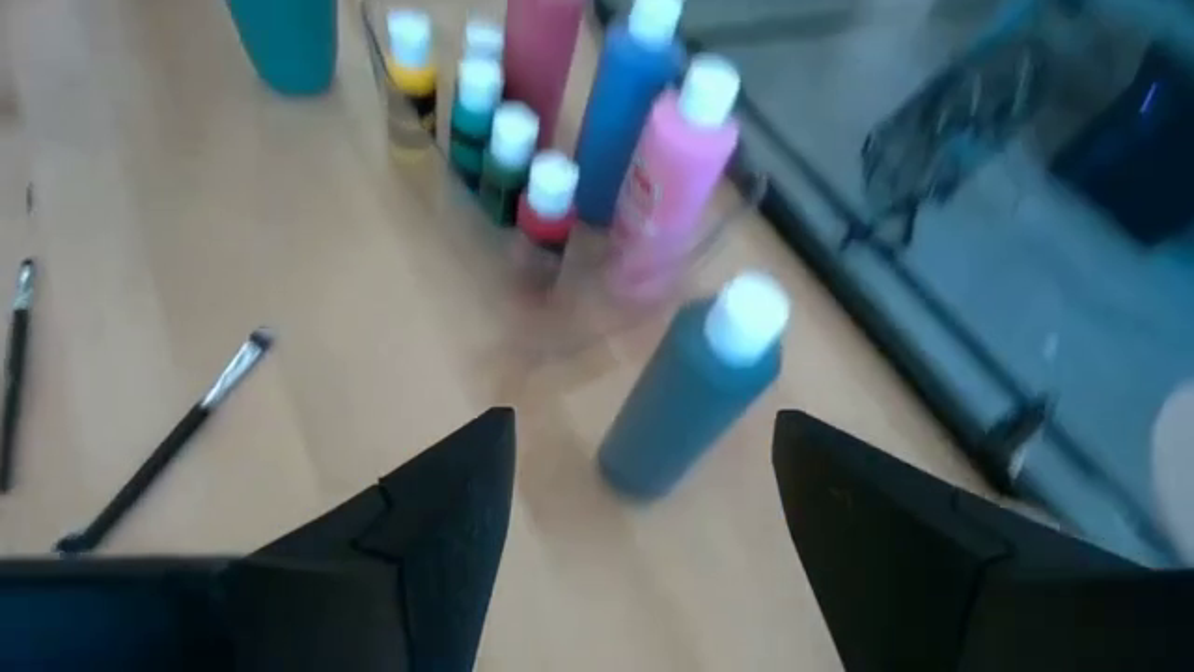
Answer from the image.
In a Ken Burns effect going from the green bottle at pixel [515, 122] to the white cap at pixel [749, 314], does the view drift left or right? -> right
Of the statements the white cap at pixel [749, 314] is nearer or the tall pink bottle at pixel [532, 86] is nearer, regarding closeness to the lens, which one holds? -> the white cap is nearer
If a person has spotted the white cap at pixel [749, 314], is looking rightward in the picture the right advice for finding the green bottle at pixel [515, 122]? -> no
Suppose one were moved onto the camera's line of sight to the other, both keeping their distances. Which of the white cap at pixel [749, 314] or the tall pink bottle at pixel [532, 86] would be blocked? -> the tall pink bottle
